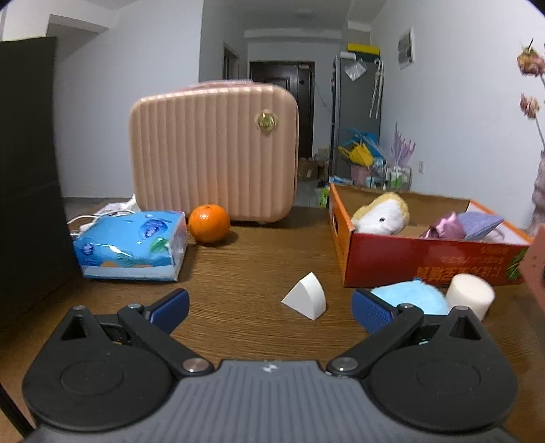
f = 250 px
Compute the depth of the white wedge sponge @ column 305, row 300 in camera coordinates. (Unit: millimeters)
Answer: I'd estimate 233 mm.
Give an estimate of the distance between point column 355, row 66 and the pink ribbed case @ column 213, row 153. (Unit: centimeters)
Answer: 280.3 cm
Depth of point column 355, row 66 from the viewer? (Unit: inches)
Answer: Maybe 92.8 in.
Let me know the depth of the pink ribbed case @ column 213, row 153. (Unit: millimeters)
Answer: 389 mm, roughly.
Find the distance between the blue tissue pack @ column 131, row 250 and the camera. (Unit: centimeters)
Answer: Maybe 25.7 cm.
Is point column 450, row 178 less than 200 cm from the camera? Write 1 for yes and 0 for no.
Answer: 1
